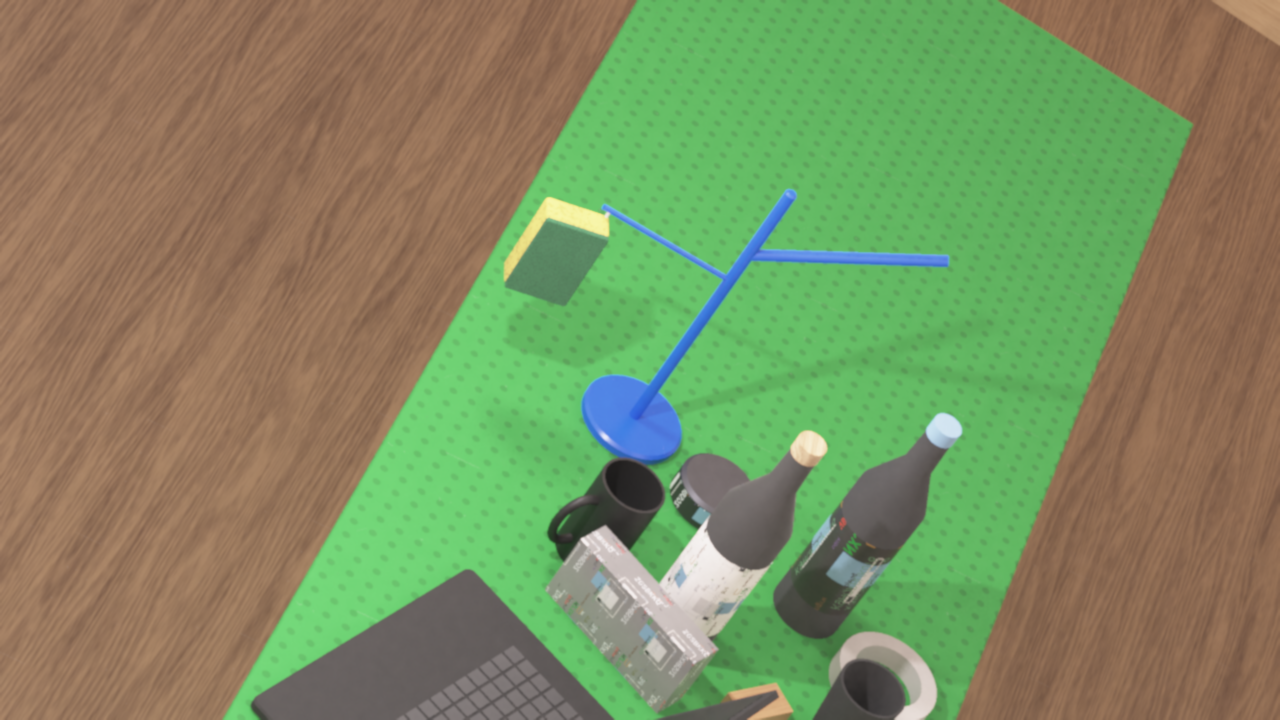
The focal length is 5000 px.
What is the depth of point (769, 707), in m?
4.93
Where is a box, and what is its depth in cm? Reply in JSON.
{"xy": [631, 619], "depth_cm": 486.0}
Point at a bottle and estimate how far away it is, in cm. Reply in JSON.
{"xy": [862, 536], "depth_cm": 494.6}
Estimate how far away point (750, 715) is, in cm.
466.1
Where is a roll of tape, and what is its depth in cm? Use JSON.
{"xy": [897, 663], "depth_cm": 506.6}
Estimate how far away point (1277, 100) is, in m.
7.67
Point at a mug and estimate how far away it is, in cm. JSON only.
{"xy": [610, 505], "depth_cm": 489.3}
